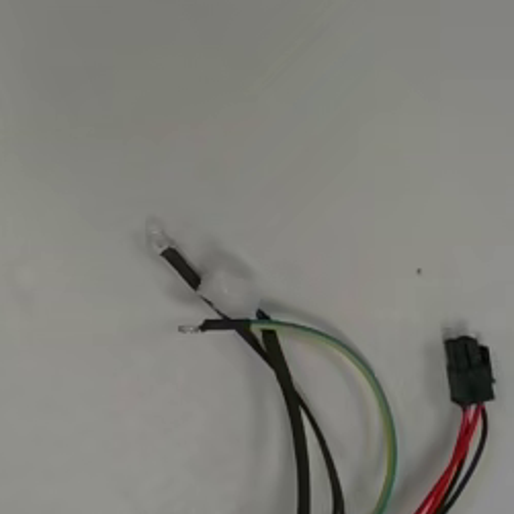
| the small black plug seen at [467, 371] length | 1.1 inches |
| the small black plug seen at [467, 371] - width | 0.7 inches |
